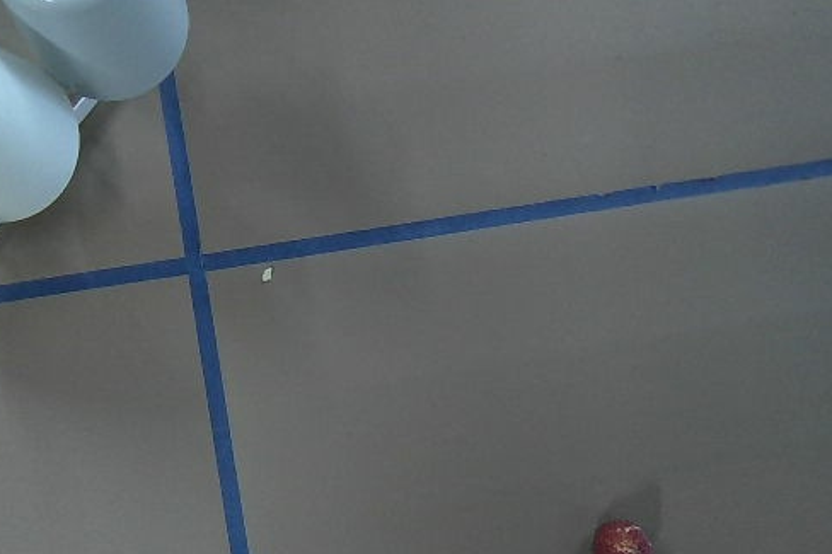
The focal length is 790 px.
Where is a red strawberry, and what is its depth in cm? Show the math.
Location: (619, 548)
Edge pixels: (592, 548), (652, 548)
Apparent size = 652 - 592 = 60 px
Physical size ≈ 3.0 cm
Distance = focal length * physical size / apparent size = 790 * 3.0 / 60 = 39.5 cm
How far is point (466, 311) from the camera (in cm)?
44.7
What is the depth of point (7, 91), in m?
0.30
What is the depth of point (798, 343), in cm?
45.3
